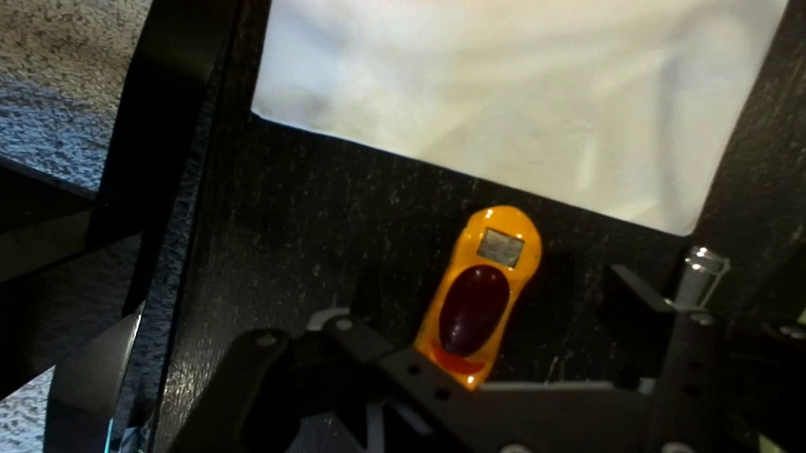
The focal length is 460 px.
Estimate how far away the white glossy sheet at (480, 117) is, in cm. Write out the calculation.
Physical size ~ 16.8 cm
Edge pixels: (262, 117), (737, 117)
Size in the image = 737 - 262 = 475 px
Distance from the camera = focal length * physical size / size in the image = 460 * 16.8 / 475 = 16.3 cm
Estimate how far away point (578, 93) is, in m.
0.161
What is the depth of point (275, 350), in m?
0.107
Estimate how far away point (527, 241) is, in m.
0.161
